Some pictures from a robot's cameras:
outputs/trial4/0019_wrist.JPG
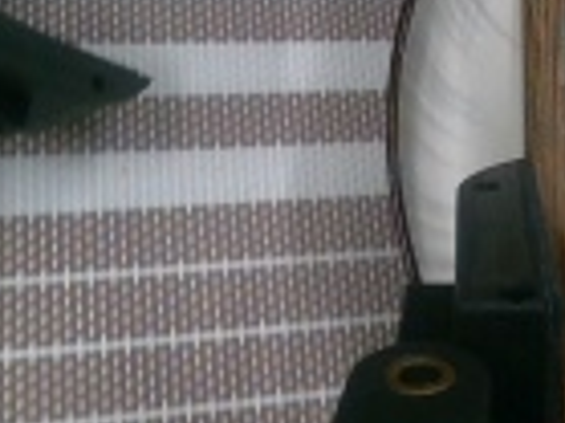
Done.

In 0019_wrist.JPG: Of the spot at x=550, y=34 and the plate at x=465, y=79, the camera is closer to the spot at x=550, y=34.
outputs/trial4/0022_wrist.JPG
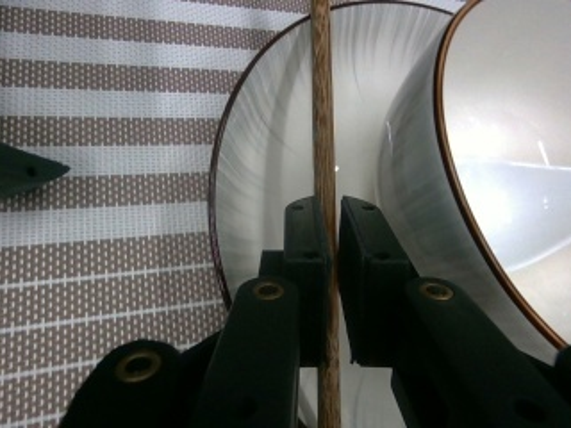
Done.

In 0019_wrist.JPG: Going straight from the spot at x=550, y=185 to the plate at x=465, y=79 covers 5.8 centimeters.
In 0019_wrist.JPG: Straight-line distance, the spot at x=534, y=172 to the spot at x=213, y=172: 8.0 centimeters.
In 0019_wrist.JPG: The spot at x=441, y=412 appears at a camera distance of 6.7 centimeters.
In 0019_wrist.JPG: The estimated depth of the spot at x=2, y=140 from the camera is 17.6 centimeters.
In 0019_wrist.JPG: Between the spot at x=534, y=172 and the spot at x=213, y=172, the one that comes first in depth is the spot at x=534, y=172.
